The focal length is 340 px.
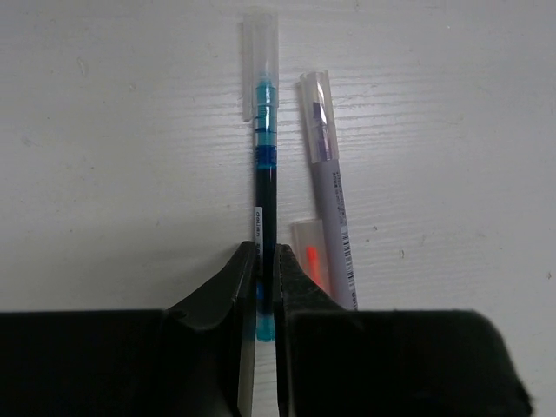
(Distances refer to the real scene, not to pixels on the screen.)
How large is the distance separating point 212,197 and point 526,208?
0.513ft

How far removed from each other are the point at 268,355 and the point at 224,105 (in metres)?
0.114

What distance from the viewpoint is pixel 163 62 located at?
143mm

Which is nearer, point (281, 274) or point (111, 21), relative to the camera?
point (281, 274)

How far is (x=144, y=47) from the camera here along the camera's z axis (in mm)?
142

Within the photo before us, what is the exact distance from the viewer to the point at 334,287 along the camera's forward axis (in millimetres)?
152

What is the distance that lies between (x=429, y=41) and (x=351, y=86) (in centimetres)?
4.5

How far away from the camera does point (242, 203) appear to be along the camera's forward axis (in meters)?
0.151

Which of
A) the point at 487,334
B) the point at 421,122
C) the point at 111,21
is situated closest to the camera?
the point at 487,334

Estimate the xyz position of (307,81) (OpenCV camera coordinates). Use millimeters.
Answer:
(12, -59, 152)

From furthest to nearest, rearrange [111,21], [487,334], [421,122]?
1. [421,122]
2. [111,21]
3. [487,334]

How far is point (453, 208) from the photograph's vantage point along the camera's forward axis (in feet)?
0.543

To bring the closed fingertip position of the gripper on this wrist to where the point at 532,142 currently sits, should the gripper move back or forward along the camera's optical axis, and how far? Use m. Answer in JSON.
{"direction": "forward", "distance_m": 0.020}

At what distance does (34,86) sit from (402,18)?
0.535 ft

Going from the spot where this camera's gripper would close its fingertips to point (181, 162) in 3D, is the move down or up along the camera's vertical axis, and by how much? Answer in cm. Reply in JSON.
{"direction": "up", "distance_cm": 3.8}

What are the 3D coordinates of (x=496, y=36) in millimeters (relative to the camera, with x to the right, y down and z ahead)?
(105, -86, 164)

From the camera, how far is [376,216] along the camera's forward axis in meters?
0.160

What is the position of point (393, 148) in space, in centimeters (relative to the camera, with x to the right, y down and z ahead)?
(5.3, -3.1, 15.9)

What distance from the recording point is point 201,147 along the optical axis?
0.147 meters

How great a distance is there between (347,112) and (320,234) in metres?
0.057

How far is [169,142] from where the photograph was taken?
14.5cm

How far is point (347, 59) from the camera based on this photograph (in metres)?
0.154

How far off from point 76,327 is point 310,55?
0.148 metres

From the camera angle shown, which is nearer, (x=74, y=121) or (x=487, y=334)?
(x=487, y=334)

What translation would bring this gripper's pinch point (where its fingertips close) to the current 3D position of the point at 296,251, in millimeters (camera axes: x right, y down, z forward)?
(13, 1, 3)

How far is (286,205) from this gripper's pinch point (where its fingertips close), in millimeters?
22
